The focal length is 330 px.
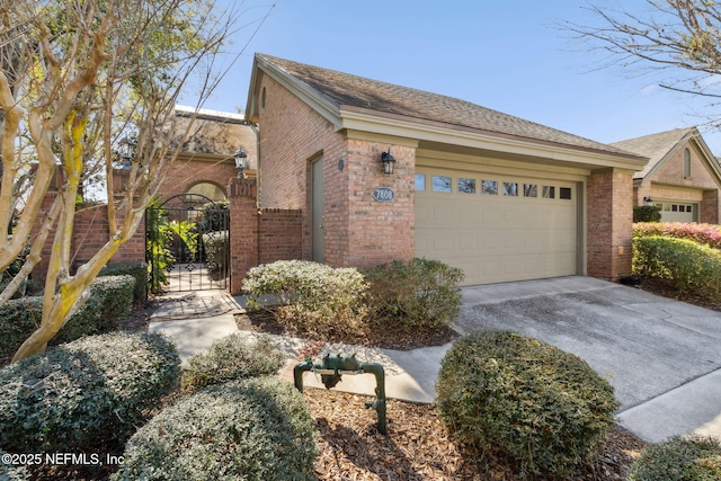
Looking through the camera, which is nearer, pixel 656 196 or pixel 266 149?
pixel 266 149

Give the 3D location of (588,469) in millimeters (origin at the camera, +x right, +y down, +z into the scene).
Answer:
(1509, 1513, 2215)

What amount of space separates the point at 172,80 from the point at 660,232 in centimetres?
1256

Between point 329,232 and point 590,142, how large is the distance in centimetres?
823

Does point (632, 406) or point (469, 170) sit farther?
point (469, 170)

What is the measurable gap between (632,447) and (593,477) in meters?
0.72

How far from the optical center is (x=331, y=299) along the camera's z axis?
14.8 ft

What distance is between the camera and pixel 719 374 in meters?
4.00

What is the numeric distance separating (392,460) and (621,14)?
212 inches

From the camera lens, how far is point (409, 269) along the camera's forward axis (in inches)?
199

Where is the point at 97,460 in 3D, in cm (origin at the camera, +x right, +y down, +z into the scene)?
(-146, 122, 186)

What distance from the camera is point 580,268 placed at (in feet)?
28.9

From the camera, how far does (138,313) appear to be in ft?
17.1

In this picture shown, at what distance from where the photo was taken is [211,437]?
1.51 meters

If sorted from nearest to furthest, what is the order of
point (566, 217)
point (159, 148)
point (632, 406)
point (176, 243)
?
point (159, 148) → point (632, 406) → point (566, 217) → point (176, 243)

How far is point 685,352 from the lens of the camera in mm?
4617

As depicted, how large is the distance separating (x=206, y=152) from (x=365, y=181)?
37.5 ft

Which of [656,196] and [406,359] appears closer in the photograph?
[406,359]

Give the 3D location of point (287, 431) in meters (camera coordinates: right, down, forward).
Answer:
(-0.36, 0.95, 1.66)

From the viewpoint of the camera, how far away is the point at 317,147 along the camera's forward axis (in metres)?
6.65

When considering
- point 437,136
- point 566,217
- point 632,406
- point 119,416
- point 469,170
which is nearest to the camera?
point 119,416

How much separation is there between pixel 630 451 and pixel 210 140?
1612 centimetres

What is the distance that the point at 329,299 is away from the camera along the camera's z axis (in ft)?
14.8
